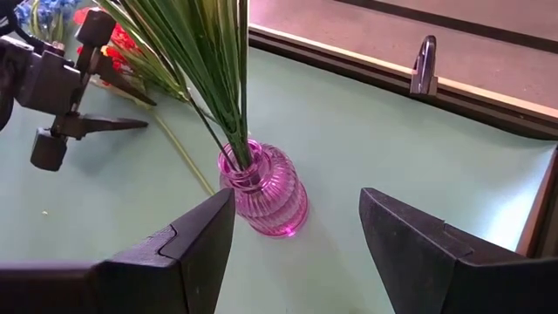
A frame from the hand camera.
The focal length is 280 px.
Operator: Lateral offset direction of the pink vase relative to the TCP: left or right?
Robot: left
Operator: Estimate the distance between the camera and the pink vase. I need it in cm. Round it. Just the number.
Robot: 20
